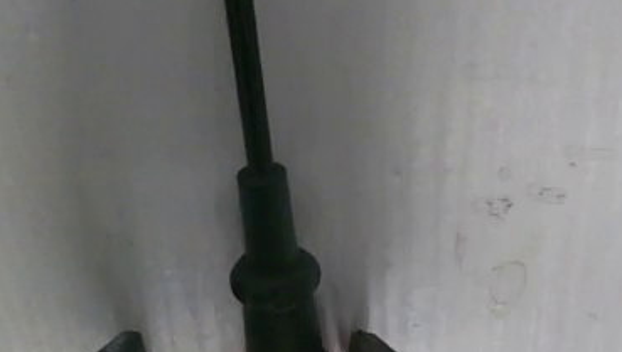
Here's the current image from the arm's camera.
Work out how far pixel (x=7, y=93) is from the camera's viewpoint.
4.7 inches
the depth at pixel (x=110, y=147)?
5.0 inches
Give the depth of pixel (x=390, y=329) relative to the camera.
5.9 inches
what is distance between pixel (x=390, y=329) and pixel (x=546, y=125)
2.0 inches
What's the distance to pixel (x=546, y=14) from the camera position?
4.8 inches
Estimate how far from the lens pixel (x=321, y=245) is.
5.4 inches
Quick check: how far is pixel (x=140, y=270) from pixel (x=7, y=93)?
1.6 inches
